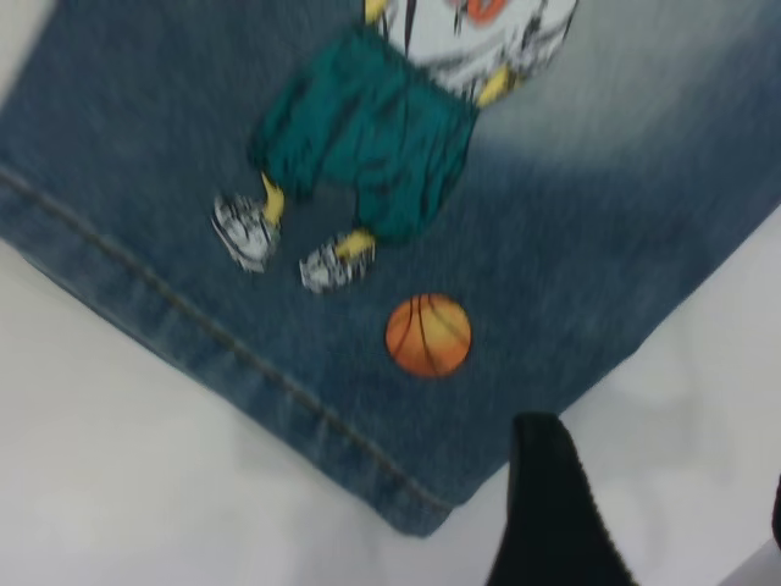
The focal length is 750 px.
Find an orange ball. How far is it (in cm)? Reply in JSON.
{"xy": [427, 336], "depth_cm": 24.6}
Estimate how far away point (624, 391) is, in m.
0.257
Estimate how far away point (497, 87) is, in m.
0.238
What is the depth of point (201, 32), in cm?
23.0
